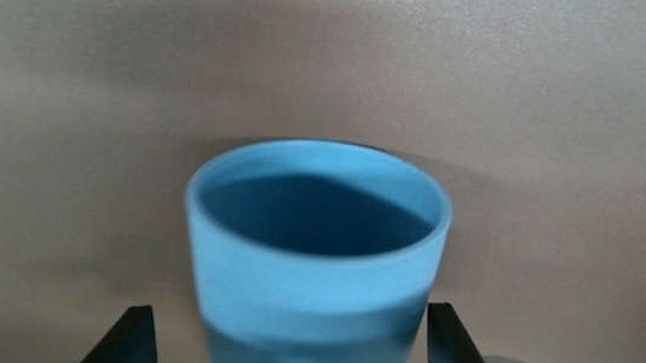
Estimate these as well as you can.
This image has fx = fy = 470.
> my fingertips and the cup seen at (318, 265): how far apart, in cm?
Something like 5.8cm.
